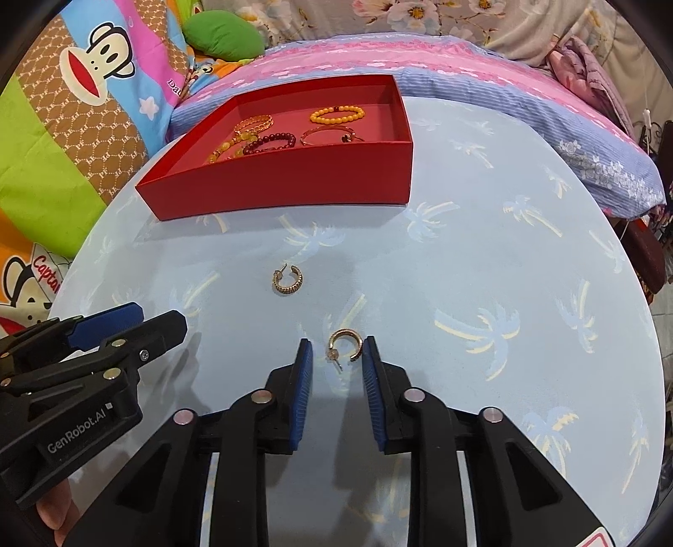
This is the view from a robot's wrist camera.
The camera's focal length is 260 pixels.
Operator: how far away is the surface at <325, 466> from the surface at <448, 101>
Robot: 46.2 cm
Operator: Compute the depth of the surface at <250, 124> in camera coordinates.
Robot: 32.5 cm
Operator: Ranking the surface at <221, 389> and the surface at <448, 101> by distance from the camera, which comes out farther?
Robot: the surface at <448, 101>
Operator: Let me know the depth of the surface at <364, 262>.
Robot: 15.8 cm
